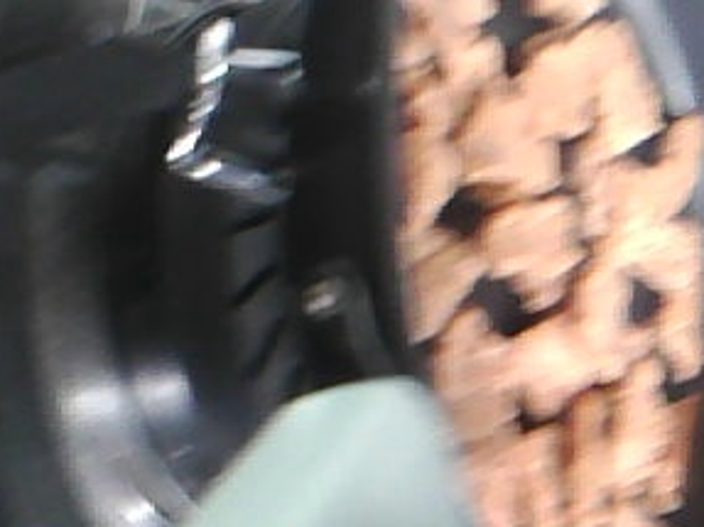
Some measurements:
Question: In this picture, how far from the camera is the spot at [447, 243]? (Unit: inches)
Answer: Maybe 7.3 inches.

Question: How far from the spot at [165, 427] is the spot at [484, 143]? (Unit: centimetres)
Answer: Close to 7.1 centimetres.

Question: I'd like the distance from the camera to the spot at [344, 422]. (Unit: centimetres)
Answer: It's about 9.7 centimetres away.

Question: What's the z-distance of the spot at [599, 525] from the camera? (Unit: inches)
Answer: The depth is 8.1 inches.

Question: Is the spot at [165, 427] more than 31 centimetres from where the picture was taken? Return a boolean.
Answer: False

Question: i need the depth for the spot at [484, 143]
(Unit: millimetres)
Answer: It's 190 millimetres away.

